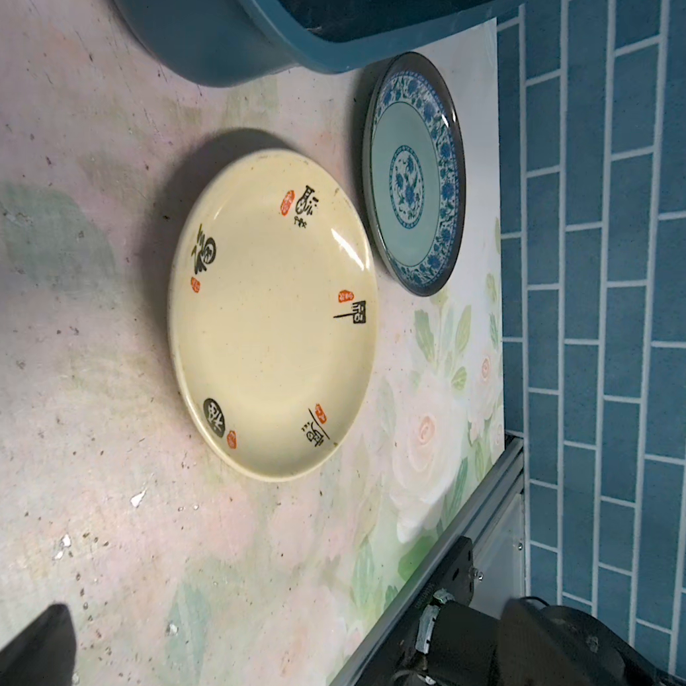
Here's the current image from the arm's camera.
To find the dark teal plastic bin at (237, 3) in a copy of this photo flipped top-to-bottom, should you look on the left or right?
left
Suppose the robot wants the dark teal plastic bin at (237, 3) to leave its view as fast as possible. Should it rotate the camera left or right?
right
